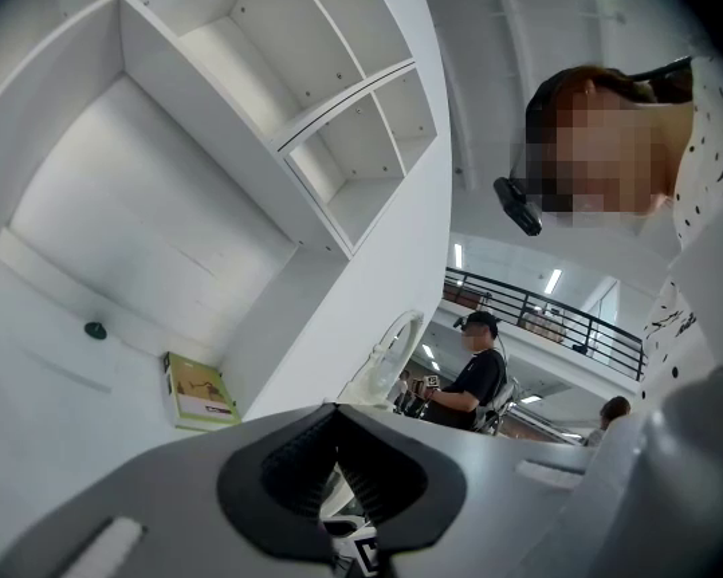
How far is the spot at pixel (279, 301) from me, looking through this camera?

I'd say 52.7 centimetres.

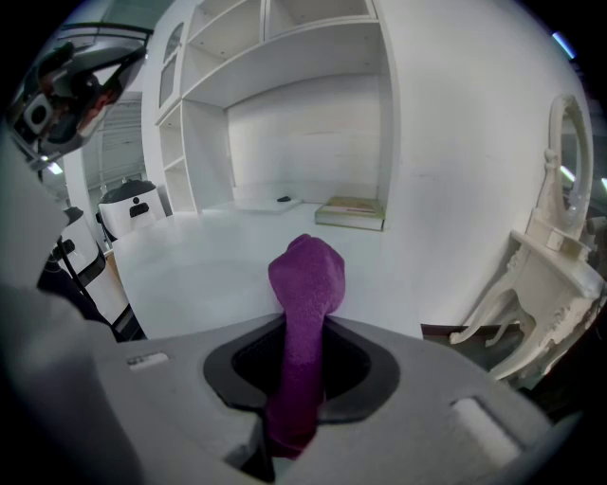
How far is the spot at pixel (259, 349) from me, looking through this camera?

I'd say 6.6 centimetres.

